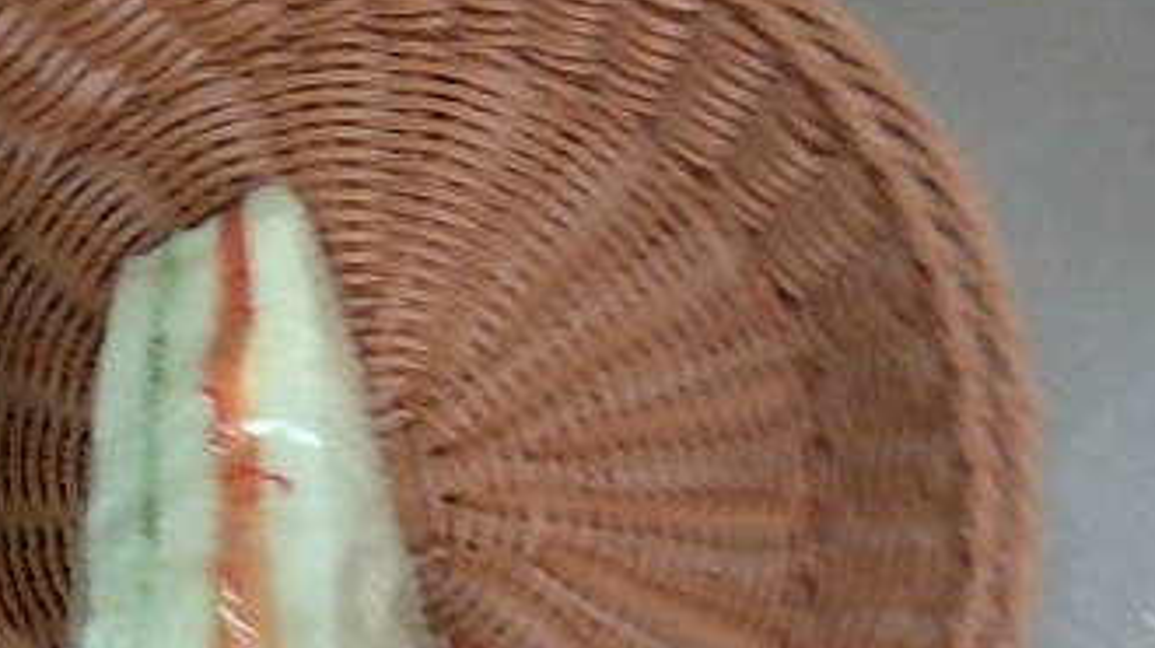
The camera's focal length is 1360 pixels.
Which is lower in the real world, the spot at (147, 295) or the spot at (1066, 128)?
the spot at (1066, 128)
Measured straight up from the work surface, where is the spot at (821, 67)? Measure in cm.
~6.0cm
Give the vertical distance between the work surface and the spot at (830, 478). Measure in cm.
~1.9cm
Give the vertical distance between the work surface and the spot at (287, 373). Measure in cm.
~7.3cm
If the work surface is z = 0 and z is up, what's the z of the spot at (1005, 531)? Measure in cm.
~5.7cm
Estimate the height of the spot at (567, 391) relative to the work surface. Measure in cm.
~1.8cm
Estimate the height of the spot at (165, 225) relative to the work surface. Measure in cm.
~1.5cm
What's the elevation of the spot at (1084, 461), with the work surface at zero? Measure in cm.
~0.0cm
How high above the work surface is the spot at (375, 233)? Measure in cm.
~1.6cm
